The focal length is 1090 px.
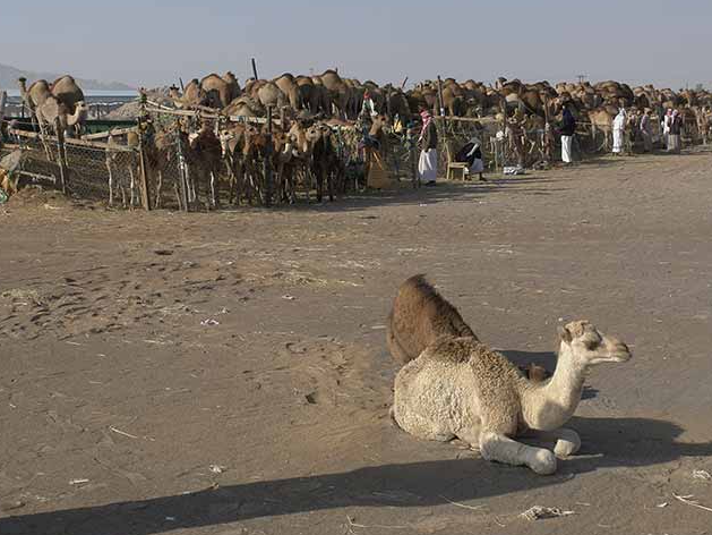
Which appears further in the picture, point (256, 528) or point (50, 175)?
point (50, 175)

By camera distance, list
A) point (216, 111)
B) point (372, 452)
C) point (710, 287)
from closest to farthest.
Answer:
point (372, 452), point (710, 287), point (216, 111)

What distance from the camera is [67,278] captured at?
12550 millimetres

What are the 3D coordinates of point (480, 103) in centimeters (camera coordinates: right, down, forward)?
(432, -568, 3783)

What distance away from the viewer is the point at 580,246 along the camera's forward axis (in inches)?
598

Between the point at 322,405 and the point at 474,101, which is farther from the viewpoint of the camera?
the point at 474,101

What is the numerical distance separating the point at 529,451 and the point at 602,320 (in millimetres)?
4315

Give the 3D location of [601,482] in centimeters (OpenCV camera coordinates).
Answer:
(134, 117, 600)

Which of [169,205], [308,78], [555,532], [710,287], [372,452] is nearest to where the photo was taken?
[555,532]

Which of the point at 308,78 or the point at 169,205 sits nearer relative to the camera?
the point at 169,205

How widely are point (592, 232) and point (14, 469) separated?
12.0m

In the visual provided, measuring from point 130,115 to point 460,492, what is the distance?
32.7 m

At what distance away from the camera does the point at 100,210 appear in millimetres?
19768

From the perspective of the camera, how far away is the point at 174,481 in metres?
6.11

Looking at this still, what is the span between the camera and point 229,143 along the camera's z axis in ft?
68.1

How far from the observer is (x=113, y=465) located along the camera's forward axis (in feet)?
20.9

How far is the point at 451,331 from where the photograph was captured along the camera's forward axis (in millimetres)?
7411

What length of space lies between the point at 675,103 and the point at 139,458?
163ft

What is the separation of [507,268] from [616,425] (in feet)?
20.6

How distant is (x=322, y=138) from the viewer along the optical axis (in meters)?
22.1

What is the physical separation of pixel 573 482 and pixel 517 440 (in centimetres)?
60

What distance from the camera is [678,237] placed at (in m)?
16.1

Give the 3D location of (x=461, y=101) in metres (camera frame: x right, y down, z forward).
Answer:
(3.59, -5.66, 37.14)
